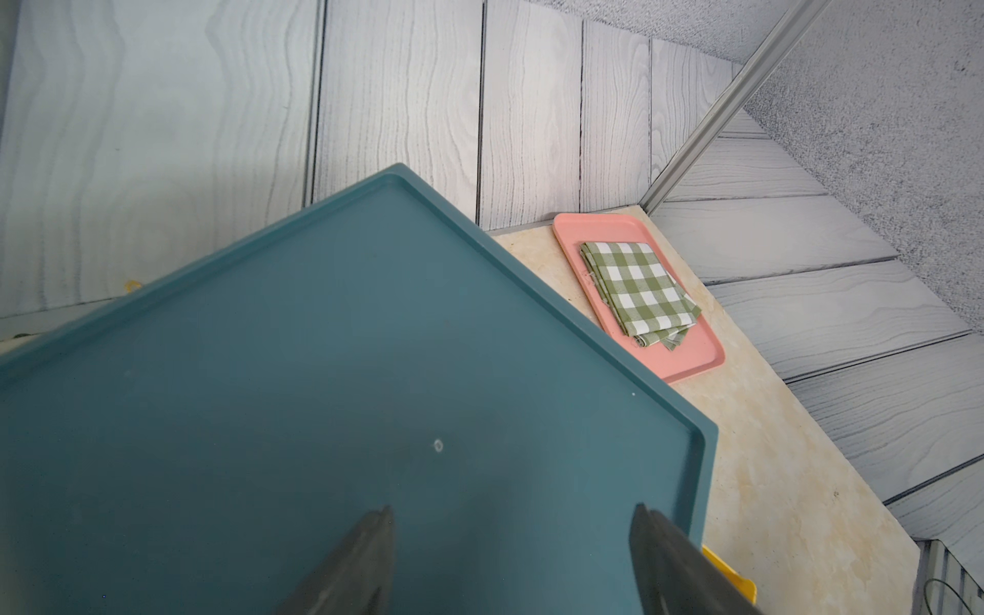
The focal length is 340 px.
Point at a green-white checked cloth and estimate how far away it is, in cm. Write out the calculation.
Position in the image: (654, 308)
Endpoints: (599, 242), (679, 342)
Apparent size = √((679 - 599)² + (342 - 242)²) = 128 px
Real size ≈ 19.1 cm
Distance = focal length × real size / apparent size = 340 × 19.1 / 128 = 50.7 cm
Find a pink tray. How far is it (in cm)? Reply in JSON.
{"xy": [698, 355], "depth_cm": 53.8}
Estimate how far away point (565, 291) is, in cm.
50.3
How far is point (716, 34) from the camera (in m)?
0.48
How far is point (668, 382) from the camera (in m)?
0.48
